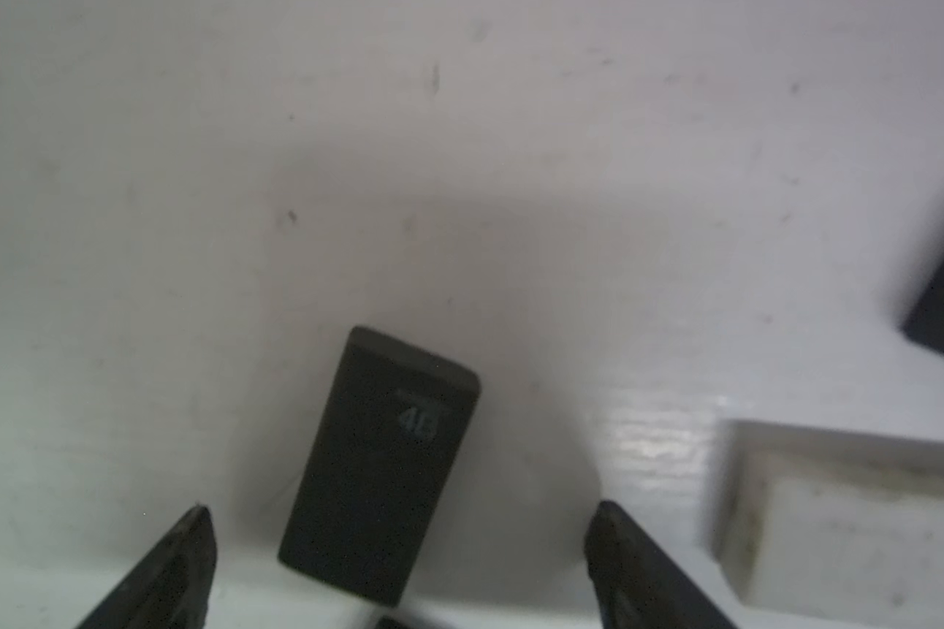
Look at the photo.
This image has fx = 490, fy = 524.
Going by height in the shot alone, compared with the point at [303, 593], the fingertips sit higher.
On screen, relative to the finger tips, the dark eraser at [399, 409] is higher.
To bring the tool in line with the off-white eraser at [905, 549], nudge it right.
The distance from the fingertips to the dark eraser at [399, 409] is 3 centimetres.
